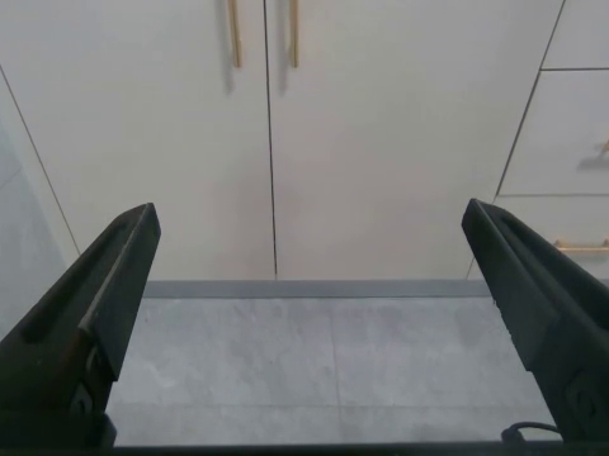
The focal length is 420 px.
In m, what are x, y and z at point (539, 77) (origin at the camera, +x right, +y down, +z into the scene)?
(0.360, -0.231, 0.646)

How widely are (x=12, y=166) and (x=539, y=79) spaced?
86.0 centimetres

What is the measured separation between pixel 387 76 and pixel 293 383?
60.1 cm

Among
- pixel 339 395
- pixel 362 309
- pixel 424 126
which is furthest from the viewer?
pixel 362 309

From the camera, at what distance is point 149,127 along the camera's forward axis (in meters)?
0.659

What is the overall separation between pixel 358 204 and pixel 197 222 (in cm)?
31.1

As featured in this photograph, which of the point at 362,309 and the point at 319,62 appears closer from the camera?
the point at 319,62

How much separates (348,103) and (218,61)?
8.19 inches

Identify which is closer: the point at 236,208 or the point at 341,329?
the point at 236,208

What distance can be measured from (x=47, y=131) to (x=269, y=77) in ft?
1.237

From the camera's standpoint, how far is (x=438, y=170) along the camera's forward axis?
2.439 feet

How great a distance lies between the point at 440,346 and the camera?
912 mm

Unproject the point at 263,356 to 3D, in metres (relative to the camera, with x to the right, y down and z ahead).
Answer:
(-0.090, 0.276, 0.875)

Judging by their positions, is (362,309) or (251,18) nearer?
(251,18)

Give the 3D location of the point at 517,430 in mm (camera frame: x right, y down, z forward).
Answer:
(398, 380, 780)

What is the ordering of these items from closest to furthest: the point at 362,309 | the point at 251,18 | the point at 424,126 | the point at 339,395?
the point at 251,18 < the point at 424,126 < the point at 339,395 < the point at 362,309

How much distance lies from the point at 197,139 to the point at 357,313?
21.50 inches

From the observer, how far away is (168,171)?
71.4 cm

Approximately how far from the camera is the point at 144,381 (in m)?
0.811

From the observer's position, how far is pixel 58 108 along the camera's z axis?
62.9 cm

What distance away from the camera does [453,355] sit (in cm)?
89.7

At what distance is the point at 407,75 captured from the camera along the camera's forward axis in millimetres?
631

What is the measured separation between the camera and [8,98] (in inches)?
24.12
